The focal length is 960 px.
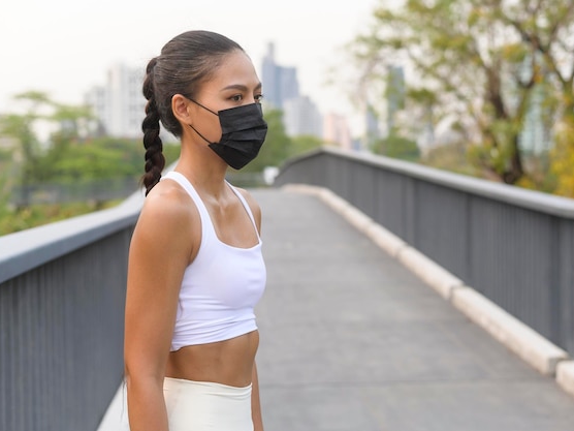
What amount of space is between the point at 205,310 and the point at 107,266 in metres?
3.58

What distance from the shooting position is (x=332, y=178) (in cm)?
2072

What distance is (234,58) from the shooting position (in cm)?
214

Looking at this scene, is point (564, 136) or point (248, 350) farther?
point (564, 136)

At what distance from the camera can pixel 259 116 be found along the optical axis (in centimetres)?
226

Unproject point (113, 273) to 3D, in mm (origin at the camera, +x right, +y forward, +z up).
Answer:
(-1029, 5708, -342)

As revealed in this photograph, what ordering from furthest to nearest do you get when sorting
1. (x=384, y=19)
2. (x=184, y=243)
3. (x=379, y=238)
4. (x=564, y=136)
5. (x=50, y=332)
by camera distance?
(x=384, y=19) → (x=564, y=136) → (x=379, y=238) → (x=50, y=332) → (x=184, y=243)

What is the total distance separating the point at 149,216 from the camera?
6.39ft

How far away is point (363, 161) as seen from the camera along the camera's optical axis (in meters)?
15.4

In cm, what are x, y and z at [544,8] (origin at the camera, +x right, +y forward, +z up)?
(793, 2949, 636)

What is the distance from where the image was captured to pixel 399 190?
12.5 m

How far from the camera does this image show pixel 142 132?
2.38m

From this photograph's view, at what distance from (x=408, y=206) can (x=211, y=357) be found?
395 inches

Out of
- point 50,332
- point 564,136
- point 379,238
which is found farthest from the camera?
point 564,136

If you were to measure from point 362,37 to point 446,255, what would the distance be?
2373 centimetres

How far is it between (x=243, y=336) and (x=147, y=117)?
589 millimetres

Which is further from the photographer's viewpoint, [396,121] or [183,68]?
[396,121]

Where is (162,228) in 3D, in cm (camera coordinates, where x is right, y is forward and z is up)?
(-25, 194, -3)

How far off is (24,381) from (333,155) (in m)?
17.4

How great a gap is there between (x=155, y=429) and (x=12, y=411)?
123cm

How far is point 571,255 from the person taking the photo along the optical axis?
6.34 meters

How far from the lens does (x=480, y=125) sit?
3247cm

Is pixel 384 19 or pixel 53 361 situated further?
pixel 384 19
